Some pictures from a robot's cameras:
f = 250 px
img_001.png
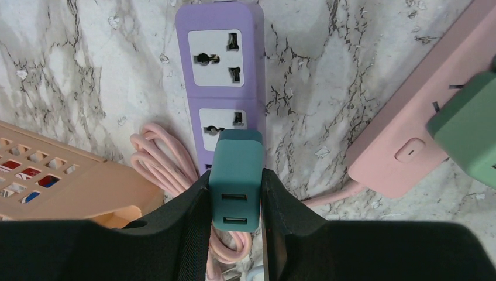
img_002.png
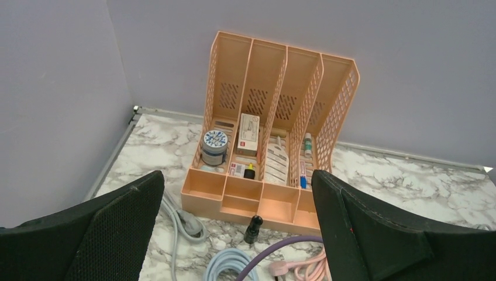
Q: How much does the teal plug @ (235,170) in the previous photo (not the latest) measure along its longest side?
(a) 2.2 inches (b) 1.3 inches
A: (a)
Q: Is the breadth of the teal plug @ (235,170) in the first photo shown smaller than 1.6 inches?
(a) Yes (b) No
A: (a)
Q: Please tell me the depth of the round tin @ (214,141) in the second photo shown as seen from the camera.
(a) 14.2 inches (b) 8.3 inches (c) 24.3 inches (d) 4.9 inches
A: (c)
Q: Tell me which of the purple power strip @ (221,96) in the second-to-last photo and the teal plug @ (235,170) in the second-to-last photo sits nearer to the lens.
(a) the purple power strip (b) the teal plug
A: (b)
